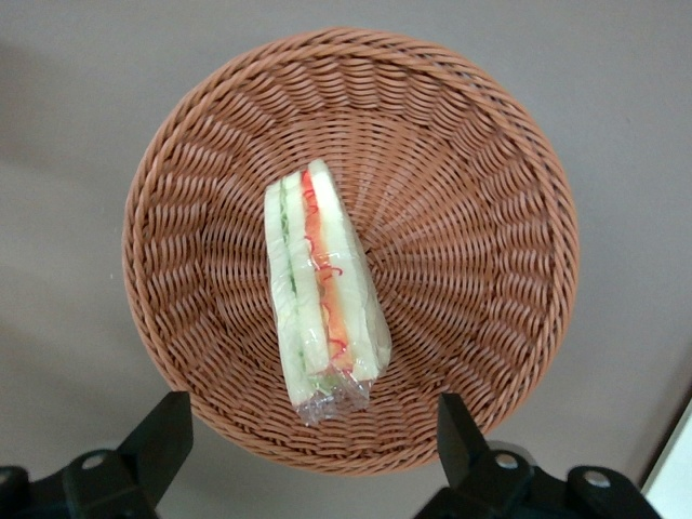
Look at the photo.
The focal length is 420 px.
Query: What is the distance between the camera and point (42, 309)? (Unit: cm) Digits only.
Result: 34.4
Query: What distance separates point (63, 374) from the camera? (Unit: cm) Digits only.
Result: 35.7
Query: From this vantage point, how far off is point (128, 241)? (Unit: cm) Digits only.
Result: 27.2
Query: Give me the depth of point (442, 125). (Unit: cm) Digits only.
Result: 27.5
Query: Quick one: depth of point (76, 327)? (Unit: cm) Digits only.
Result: 34.6
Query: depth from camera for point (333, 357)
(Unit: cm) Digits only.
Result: 20.6
